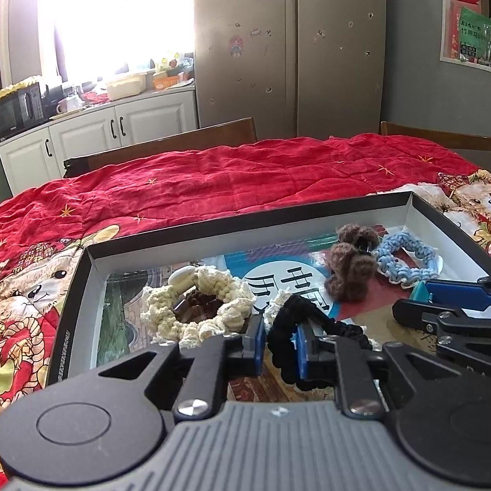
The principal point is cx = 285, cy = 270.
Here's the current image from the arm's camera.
Write the position of the brown fuzzy hair clip relative to the camera as x, y, z, in mm, using the axes x right, y up, z forward.
(45, -9, 190)

